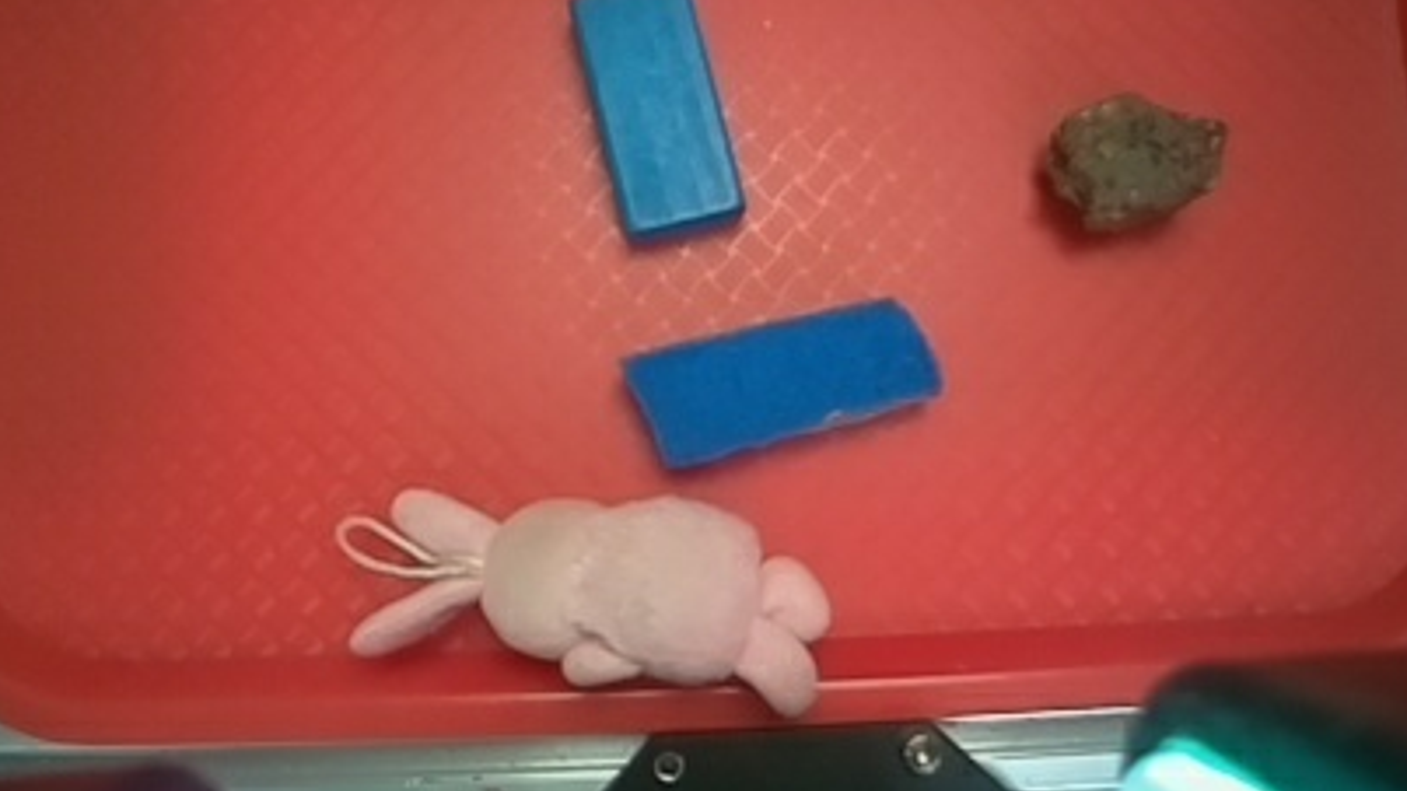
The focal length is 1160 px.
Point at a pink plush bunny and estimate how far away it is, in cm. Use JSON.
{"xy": [607, 586], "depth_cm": 24.9}
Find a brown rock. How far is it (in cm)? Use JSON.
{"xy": [1135, 155], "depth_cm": 27.4}
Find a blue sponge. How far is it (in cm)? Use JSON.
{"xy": [785, 383], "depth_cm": 27.7}
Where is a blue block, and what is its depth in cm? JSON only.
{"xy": [656, 106], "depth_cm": 28.2}
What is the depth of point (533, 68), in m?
0.289
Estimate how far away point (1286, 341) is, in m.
0.287
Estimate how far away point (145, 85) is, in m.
0.288
